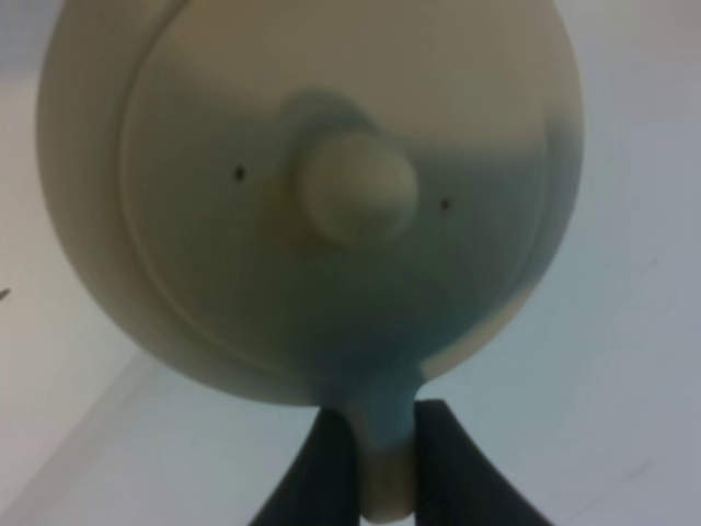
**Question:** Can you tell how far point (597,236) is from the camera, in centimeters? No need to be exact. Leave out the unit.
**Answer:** 37

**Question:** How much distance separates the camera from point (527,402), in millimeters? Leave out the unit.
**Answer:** 438

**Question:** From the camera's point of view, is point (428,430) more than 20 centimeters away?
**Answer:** no

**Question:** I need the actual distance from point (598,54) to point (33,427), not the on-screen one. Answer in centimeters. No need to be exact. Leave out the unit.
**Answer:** 41

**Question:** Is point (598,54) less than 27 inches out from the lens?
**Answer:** yes

